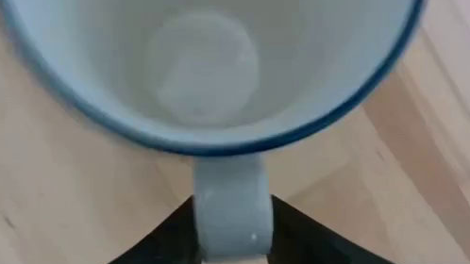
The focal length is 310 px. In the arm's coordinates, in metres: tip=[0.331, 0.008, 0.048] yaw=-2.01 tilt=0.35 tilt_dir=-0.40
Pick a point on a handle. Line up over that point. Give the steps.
Handle: at (232, 200)
Spot straight below the gripper: (235, 205)
Error right in the image: about -0.003 m
Error up in the image: about 0.005 m
Image right, in the arm's axes = (cos(yaw), sin(yaw)) = (cos(-2.01), sin(-2.01)) = (-0.425, -0.905)
Image up, in the arm's axes = (-sin(yaw), cos(yaw)) = (0.905, -0.425)
Move = error right * image right + error up * image up = -0.003 * (-0.425, -0.905) + 0.005 * (0.905, -0.425) = (0.006, 0.001) m
Target = tip + move = (0.331, 0.008) + (0.006, 0.001) = (0.337, 0.009) m
Distance to move = sqrt(0.006^2 + 0.001^2) = 0.006 m
Already lined up (within 0.02 m)? 0.006 < 0.02, so yes
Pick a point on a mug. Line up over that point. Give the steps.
Mug: at (213, 68)
Spot straight below the gripper: (235, 205)
Error right in the image: about -0.007 m
Error up in the image: about 0.063 m
Image right, in the arm's axes = (cos(yaw), sin(yaw)) = (cos(-2.01), sin(-2.01)) = (-0.425, -0.905)
Image up, in the arm's axes = (-sin(yaw), cos(yaw)) = (0.905, -0.425)
Move = error right * image right + error up * image up = -0.007 * (-0.425, -0.905) + 0.063 * (0.905, -0.425) = (0.060, -0.020) m
Target = tip + move = (0.331, 0.008) + (0.060, -0.020) = (0.391, -0.012) m
Distance to move = sqrt(0.060^2 + (-0.020)^2) = 0.063 m
Already lined up (within 0.02 m)? 0.063 >= 0.02, so no
